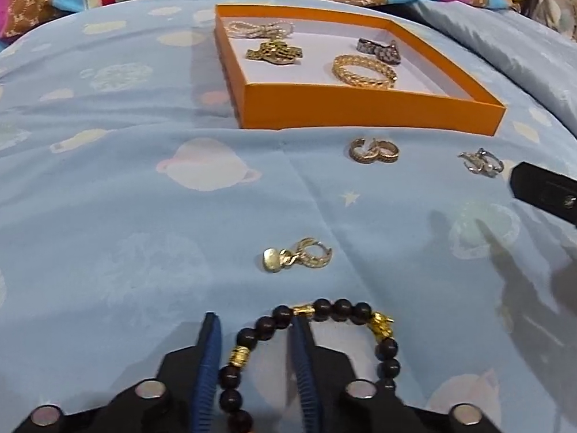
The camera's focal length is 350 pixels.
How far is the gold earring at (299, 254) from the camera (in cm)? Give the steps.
Real span: about 3.2 cm
Edge pixels: (261, 258), (332, 251)
Apparent span = sqrt((332 - 261)^2 + (258 - 251)^2) = 71 px
Depth = focal length * real span / apparent span = 350 * 3.2 / 71 = 15.8 cm
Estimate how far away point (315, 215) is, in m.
0.17
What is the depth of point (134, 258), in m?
0.14
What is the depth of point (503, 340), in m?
0.13
